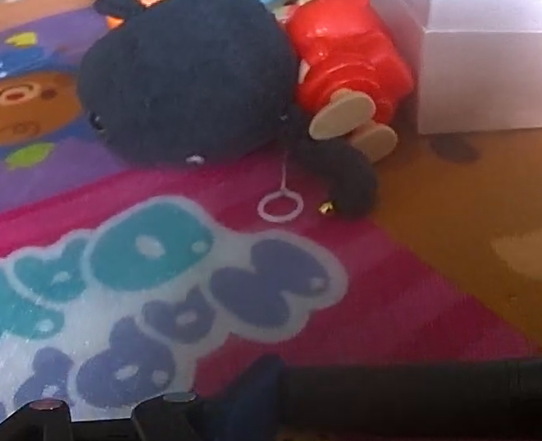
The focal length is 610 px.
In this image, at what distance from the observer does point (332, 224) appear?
223 mm

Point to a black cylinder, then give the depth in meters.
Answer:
(431, 393), 0.131 meters

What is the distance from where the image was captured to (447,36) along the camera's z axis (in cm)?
23.1

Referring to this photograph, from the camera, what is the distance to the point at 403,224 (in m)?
0.219

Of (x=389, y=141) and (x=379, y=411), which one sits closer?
(x=379, y=411)

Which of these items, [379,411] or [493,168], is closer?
[379,411]

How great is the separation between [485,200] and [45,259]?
6.63 inches

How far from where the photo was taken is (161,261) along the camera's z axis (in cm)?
21.5

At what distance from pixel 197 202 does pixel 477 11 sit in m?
0.134

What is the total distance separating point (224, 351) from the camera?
18.2 cm

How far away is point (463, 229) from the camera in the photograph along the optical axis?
0.703ft

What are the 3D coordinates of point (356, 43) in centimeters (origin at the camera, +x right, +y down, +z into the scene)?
(3.3, -7.3, 24.4)

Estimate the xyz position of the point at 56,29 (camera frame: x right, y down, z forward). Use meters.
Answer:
(-0.148, -0.123, 0.380)

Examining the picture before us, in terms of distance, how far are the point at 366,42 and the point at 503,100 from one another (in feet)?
0.217

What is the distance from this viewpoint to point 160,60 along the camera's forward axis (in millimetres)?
220

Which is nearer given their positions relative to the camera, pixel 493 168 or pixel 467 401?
pixel 467 401

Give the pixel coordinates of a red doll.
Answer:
[349, 71]

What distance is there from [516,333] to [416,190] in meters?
0.078

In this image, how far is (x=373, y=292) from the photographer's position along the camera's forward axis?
0.639 feet

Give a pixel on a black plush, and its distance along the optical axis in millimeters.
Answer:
[189, 80], 221 millimeters
